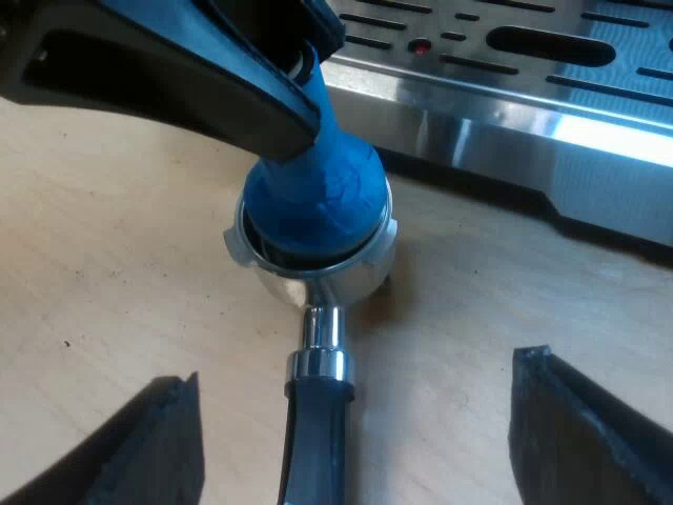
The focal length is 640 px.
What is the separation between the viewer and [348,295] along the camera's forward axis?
0.790 ft

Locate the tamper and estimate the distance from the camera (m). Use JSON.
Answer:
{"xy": [315, 195], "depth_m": 0.203}

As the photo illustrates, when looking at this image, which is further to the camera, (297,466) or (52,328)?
(52,328)

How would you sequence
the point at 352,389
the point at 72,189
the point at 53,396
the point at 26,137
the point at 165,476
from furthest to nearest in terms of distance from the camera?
the point at 26,137 → the point at 72,189 → the point at 53,396 → the point at 352,389 → the point at 165,476

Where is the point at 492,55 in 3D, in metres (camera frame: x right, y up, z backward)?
(0.065, 0.093, -0.288)

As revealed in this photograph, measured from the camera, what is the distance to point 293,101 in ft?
0.540

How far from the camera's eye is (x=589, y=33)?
287mm

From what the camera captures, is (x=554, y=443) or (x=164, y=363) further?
(x=164, y=363)

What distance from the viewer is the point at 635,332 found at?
26.1 centimetres

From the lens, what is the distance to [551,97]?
0.266 metres

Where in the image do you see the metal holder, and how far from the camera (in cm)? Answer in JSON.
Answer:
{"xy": [315, 276], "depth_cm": 22.5}

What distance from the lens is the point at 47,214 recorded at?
35.5 cm

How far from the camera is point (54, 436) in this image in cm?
27.3

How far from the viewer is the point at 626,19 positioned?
28.9 cm

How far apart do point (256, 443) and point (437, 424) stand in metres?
0.073

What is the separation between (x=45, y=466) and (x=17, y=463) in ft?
0.044

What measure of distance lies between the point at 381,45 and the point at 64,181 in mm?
196

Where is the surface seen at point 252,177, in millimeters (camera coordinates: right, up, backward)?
(-32, 29, -217)

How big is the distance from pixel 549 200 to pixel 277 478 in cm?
16.2
